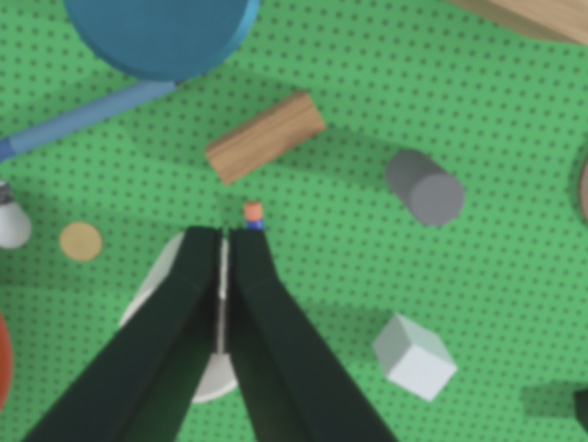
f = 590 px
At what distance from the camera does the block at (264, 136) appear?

12.4 inches

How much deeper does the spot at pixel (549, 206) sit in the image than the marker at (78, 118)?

2.3 inches

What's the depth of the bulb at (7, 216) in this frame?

12.7 inches

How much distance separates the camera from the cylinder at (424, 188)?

11.9 inches

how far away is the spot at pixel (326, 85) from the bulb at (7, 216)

7.7 inches

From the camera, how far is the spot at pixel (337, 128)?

13.4 inches

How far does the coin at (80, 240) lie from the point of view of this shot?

13.7 inches

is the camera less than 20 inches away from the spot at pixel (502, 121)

yes

